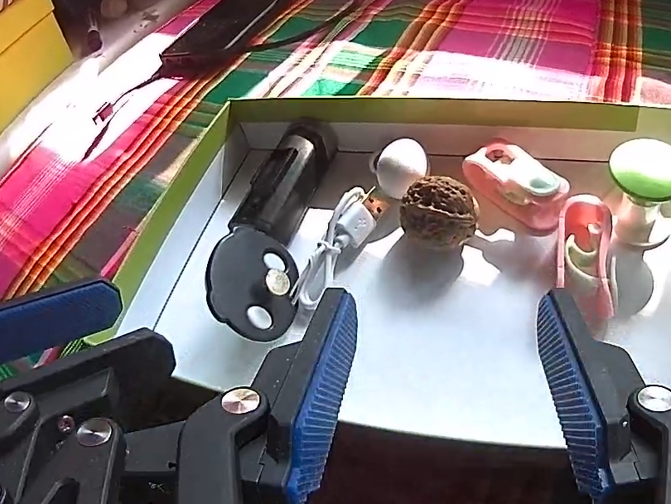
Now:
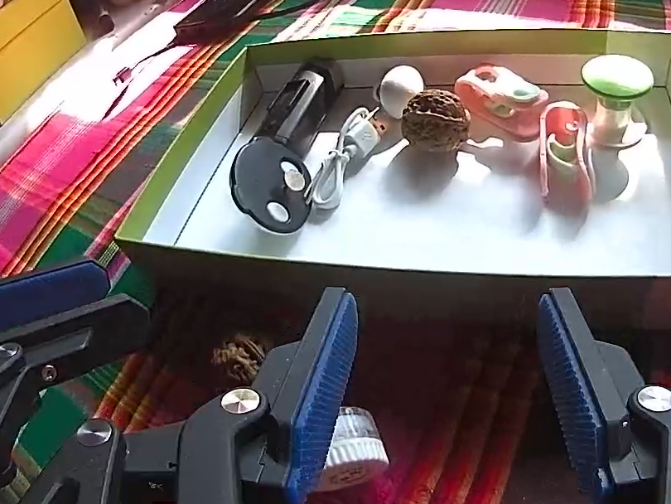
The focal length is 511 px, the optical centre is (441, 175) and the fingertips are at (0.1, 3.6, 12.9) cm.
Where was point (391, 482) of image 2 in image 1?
out of view
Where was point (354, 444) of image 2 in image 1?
out of view
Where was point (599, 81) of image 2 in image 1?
[628, 176]
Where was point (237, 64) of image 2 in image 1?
[221, 119]
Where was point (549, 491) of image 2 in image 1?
out of view
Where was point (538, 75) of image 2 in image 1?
[558, 151]
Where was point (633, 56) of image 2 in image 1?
[667, 141]
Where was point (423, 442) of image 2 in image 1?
out of view
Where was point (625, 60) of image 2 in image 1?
[658, 147]
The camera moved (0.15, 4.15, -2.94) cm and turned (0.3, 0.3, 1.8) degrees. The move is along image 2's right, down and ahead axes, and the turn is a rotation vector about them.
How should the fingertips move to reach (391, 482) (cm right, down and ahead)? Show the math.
Same point in image 1: out of view, so can't triangulate
Depth ~ 14.1 cm
Right of the camera ~ -1.6 cm
Down from the camera ~ 9.8 cm
From the fingertips = (right, down, depth) - fingertips = (-1.6, 9.8, 14.1) - (0.1, 3.6, 12.9) = (-1.7, 6.2, 1.2) cm
Would closing now pinch that exact spot? no
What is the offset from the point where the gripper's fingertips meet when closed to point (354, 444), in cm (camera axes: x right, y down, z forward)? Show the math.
Same point in image 1: out of view, so can't triangulate
Depth ~ 12.9 cm
Right of the camera ~ -2.5 cm
Down from the camera ~ 7.6 cm
From the fingertips = (right, down, depth) - fingertips = (-2.5, 7.6, 12.9) - (0.1, 3.6, 12.9) = (-2.6, 4.0, 0.0) cm
Would closing now pinch that exact spot? no
